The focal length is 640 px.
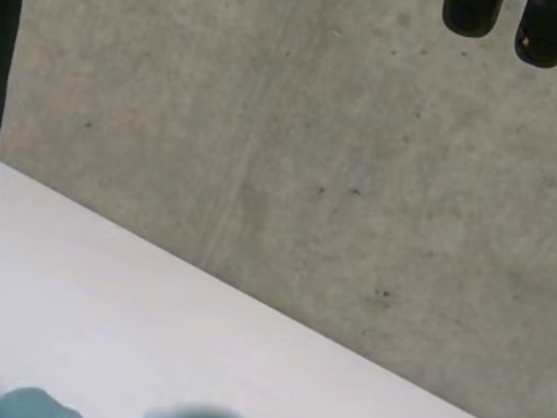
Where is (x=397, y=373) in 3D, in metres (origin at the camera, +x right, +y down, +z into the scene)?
(0.133, 0.184, 0.714)

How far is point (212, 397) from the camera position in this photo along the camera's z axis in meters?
0.54

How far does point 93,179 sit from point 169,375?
354 mm

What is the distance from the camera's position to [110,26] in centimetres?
77.2

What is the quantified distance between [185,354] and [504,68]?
414 mm

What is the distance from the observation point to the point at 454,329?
687mm

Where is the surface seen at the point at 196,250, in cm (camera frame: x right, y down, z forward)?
(-10.0, 5.0, 77.9)

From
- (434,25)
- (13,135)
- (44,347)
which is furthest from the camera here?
(13,135)

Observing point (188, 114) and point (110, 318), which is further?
point (188, 114)

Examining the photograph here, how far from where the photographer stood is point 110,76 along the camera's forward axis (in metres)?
0.78

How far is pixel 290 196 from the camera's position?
0.73 metres

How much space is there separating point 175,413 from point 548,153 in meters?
0.43

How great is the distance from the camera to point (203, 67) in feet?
2.43

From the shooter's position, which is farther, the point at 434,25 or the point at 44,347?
the point at 434,25

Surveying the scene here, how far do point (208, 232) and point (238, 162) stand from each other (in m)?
0.10

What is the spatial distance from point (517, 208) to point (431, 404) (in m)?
0.23

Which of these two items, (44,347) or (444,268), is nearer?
(44,347)

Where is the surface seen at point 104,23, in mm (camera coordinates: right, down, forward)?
(-212, -226, 775)

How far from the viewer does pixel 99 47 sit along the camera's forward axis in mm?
782

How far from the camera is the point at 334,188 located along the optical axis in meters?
0.71

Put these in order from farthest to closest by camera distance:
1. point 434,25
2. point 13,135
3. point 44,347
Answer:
point 13,135, point 434,25, point 44,347

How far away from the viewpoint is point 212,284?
75.2 centimetres

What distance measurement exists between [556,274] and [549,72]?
0.661 ft
